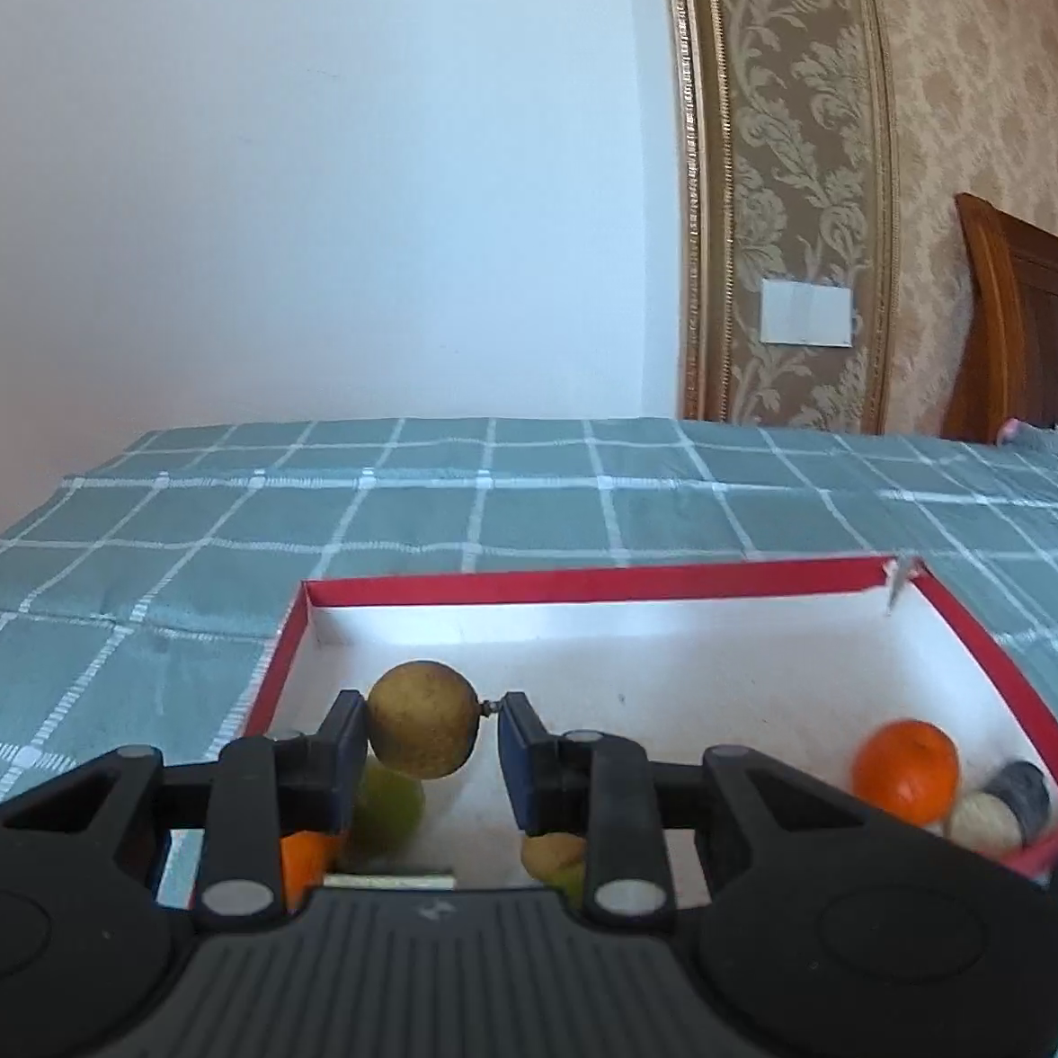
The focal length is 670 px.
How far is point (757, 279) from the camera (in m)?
0.77
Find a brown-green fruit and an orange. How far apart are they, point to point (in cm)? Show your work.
Brown-green fruit: at (425, 714), depth ~ 14.0 cm
Orange: at (904, 767), depth ~ 18.1 cm
Gap across the image ~ 17.0 cm
Depth gap = 18.1 - 14.0 = 4.1 cm
Straight-line distance = sqrt(gap across the image**2 + depth gap**2) = sqrt(17.0**2 + 4.1**2) = 17.5 cm
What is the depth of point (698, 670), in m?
0.28
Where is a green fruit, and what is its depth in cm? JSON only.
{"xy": [390, 799], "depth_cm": 19.8}
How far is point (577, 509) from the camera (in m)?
0.46
